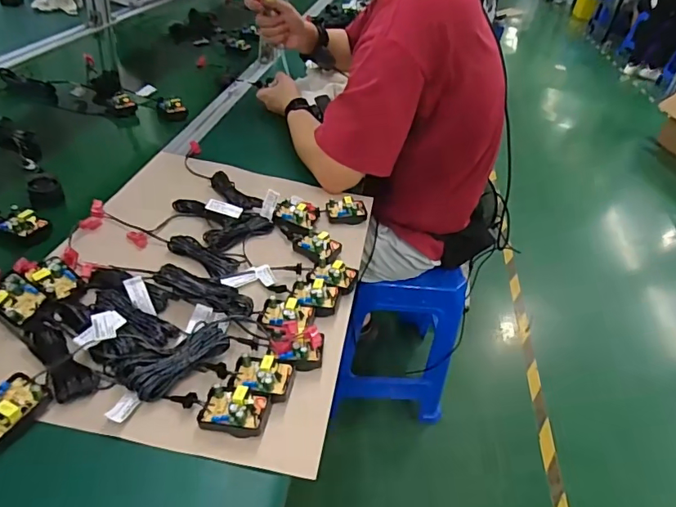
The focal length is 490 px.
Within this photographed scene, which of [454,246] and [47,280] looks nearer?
[47,280]

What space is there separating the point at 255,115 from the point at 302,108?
5.96 inches

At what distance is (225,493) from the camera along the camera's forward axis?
0.41 metres

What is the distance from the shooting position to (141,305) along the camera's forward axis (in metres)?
0.54

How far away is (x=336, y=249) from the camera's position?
66.0 centimetres

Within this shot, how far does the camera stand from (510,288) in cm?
199.3

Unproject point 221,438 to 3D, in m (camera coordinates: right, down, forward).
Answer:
(-0.104, 0.166, 0.443)

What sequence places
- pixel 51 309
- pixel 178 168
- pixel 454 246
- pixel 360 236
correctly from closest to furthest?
1. pixel 51 309
2. pixel 360 236
3. pixel 178 168
4. pixel 454 246

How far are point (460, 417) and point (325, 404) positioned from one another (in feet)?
3.78

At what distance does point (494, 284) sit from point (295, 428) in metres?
1.68

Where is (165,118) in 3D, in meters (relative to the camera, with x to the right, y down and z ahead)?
(-0.346, -0.272, 0.999)

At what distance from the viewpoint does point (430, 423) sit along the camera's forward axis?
1.42 metres

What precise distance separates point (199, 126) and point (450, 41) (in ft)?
1.61

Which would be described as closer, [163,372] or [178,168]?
[163,372]

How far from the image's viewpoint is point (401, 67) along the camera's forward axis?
0.72m

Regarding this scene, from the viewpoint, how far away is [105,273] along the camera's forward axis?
561 millimetres

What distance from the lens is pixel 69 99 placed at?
1.01 m

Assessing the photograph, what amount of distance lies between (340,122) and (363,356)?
81.5cm

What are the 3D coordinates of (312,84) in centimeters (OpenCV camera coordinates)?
(-5.8, -39.6, 115.2)

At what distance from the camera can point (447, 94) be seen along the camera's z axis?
2.627 feet

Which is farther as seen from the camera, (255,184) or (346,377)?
(346,377)

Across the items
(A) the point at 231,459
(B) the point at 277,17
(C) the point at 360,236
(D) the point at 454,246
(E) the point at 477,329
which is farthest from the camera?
(E) the point at 477,329

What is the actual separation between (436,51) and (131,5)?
47.58 inches
